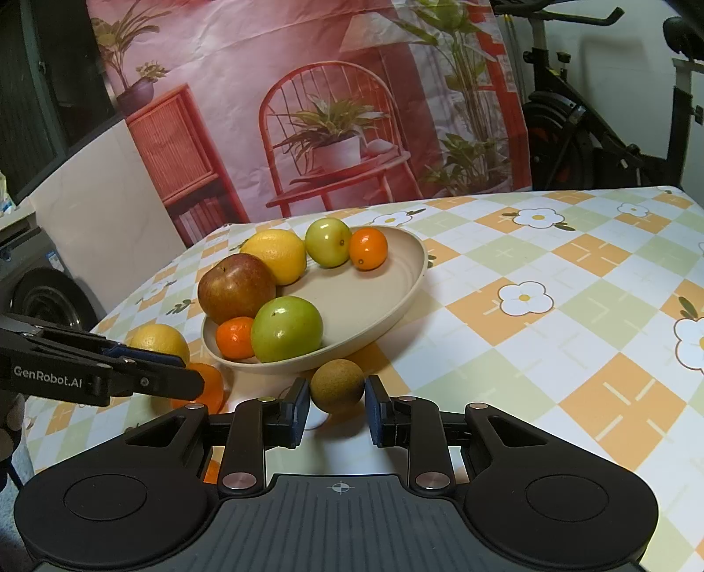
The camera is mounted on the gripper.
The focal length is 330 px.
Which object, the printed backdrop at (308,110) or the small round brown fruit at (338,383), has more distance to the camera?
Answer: the printed backdrop
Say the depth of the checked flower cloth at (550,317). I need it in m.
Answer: about 0.18m
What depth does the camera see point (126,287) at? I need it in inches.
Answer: about 47in
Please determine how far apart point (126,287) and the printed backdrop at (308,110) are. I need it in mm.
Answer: about 1022mm
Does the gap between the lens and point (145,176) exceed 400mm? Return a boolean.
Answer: true
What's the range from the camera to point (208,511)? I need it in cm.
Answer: about 5cm
